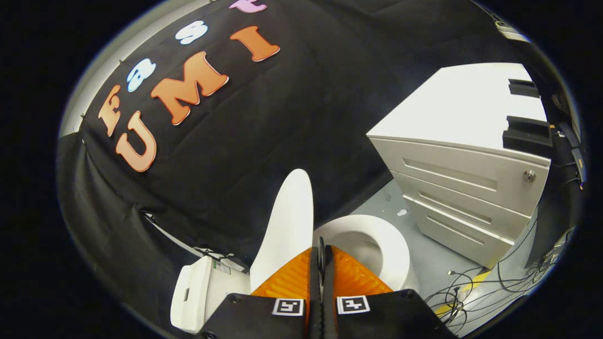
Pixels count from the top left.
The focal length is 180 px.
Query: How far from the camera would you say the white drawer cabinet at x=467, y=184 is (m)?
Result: Approx. 0.257 metres.
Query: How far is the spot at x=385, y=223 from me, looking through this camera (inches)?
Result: Approx. 18.5 inches.
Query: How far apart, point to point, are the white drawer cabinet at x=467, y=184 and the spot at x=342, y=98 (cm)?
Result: Approx. 93.8 centimetres.
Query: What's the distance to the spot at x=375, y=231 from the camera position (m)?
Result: Approx. 0.473 metres.
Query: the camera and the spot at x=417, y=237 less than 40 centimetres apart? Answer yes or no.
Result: No.
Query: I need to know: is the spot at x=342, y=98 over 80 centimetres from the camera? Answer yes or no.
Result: Yes.
